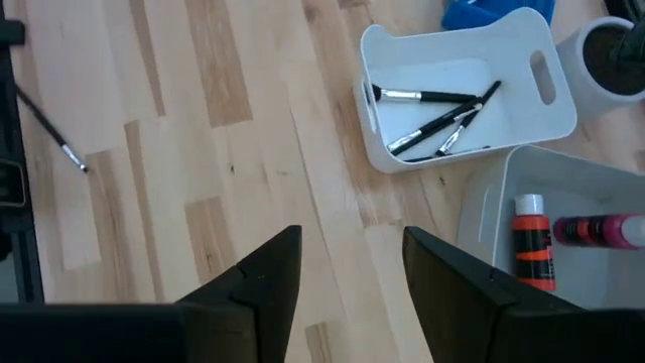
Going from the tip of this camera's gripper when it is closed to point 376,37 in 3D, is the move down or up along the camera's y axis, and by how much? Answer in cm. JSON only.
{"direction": "up", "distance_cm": 16.2}

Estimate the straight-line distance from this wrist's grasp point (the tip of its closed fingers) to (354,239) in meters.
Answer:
0.246

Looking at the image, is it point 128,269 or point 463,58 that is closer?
point 128,269

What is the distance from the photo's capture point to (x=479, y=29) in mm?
345

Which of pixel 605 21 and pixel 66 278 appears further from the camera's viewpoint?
pixel 605 21

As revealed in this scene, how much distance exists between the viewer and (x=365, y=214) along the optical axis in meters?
0.356

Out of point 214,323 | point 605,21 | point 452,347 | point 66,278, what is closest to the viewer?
point 214,323

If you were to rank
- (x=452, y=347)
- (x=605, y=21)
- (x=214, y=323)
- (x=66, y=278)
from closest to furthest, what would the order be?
(x=214, y=323) < (x=452, y=347) < (x=66, y=278) < (x=605, y=21)

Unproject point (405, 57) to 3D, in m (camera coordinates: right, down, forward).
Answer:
(0.094, -0.142, 0.369)

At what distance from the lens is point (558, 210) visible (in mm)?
375

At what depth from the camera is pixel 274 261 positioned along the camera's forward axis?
0.252ft

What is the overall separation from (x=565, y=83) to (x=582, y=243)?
166mm

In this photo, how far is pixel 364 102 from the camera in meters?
0.332

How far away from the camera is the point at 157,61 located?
14.23 inches

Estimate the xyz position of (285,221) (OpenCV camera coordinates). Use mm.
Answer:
(-39, 40, 346)

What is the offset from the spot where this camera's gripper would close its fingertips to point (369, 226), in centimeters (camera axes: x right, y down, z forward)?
(4.0, 2.8, 24.5)

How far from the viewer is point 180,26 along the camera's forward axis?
0.371 meters

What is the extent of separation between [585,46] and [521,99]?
73 millimetres

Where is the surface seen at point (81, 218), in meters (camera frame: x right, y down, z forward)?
(-0.243, 0.035, 0.325)

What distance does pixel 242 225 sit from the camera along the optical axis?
34.1 cm

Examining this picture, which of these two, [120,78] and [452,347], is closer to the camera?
[452,347]

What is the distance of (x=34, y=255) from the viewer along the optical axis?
0.315 meters

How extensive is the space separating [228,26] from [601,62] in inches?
15.90

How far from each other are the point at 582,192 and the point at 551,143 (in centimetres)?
6.6

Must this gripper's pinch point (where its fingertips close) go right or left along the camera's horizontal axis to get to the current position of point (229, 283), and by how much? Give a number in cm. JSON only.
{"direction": "left", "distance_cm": 2.9}

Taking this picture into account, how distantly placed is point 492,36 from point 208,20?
32.3 cm

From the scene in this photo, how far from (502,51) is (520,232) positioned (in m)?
0.205
